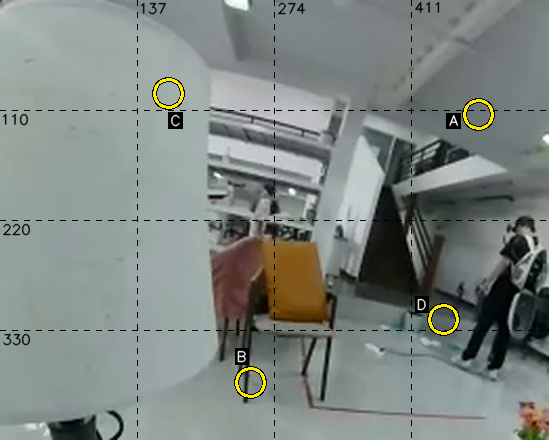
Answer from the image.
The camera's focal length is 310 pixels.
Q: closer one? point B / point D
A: point B
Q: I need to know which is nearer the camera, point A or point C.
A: point C
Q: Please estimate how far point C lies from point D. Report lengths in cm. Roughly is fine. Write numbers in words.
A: four hundred eighteen centimetres
